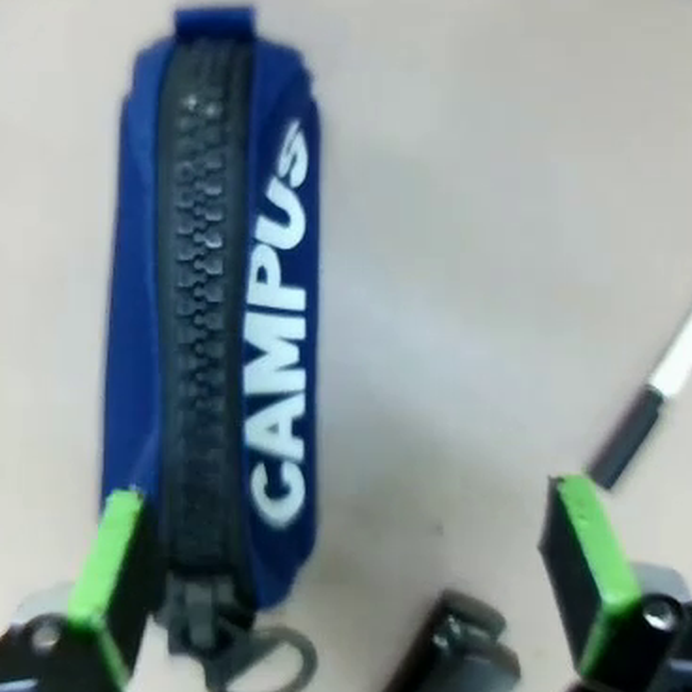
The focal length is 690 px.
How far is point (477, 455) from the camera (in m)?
0.28
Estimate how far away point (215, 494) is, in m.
0.20
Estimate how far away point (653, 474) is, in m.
0.28
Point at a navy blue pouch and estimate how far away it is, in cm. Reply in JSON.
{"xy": [215, 255], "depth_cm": 19.2}
